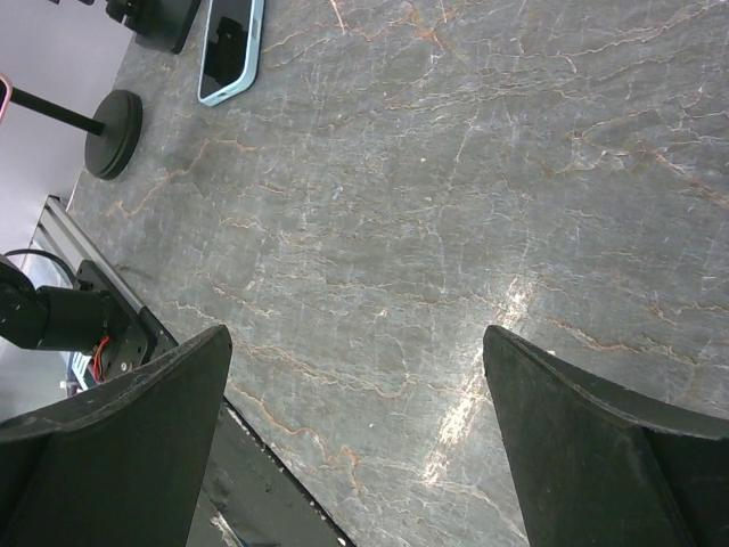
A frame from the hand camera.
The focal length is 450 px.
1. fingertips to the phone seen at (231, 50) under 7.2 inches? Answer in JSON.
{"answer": false}
